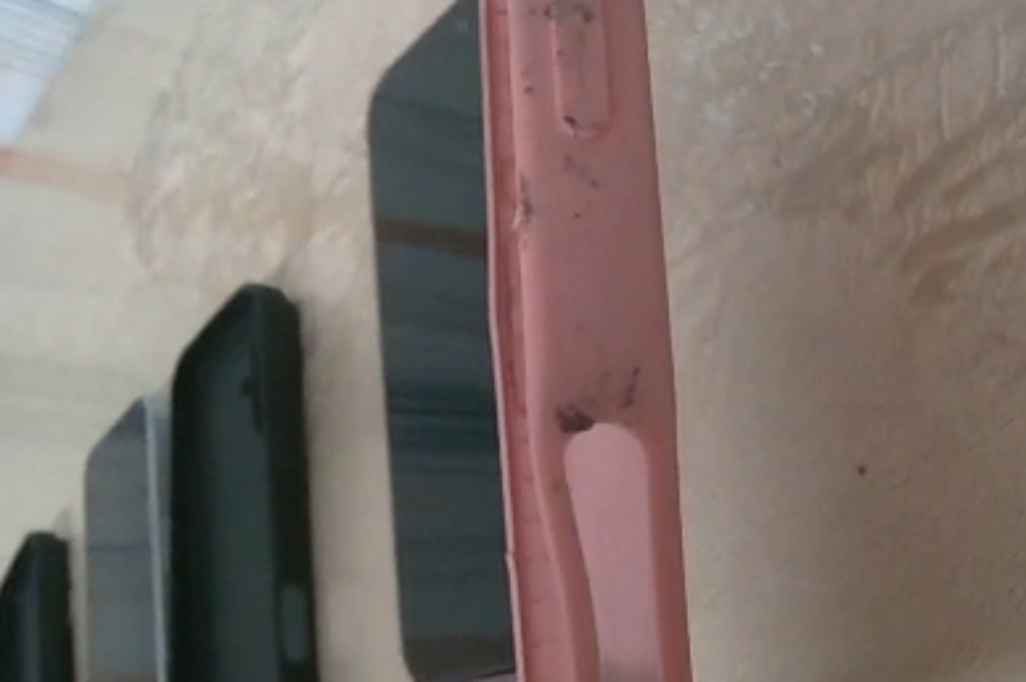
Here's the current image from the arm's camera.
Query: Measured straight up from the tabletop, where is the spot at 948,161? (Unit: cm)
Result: Its height is 0.0 centimetres.
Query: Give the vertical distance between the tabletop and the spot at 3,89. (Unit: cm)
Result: Its height is 1.6 centimetres.
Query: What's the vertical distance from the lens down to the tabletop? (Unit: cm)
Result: The camera is at 12.8 centimetres.
